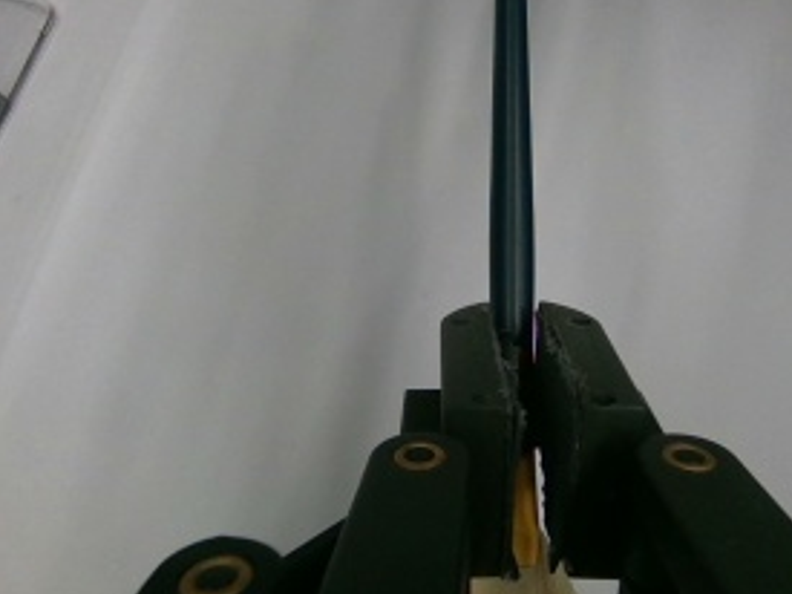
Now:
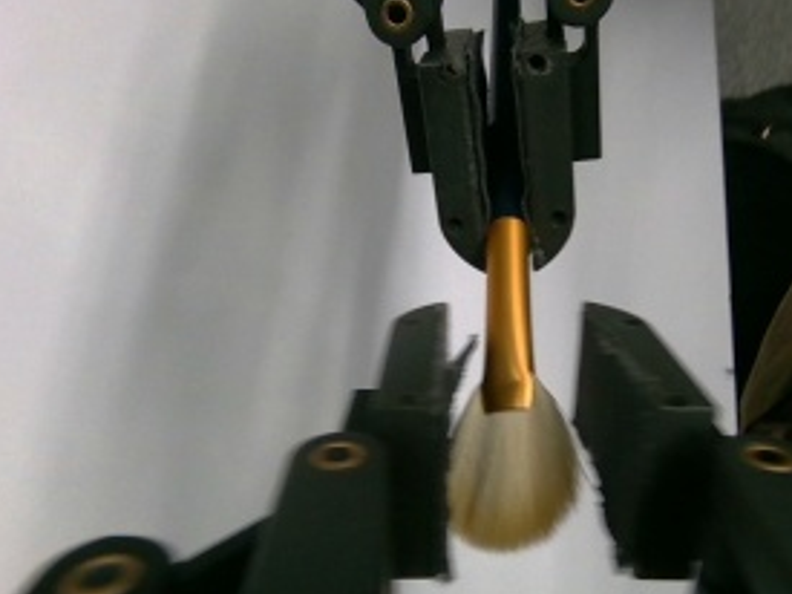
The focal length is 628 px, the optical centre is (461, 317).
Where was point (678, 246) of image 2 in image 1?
out of view
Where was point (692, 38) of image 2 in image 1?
out of view
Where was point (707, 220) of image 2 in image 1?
out of view
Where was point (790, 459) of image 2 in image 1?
on the gripper
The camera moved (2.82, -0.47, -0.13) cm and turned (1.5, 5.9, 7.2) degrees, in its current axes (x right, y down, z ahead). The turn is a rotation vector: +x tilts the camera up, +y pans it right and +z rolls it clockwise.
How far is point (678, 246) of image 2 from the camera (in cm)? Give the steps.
Same point in image 1: out of view, so can't triangulate
Depth ≈ 22.1 cm
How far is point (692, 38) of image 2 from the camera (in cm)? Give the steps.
Same point in image 1: out of view, so can't triangulate
Depth ≈ 24.4 cm
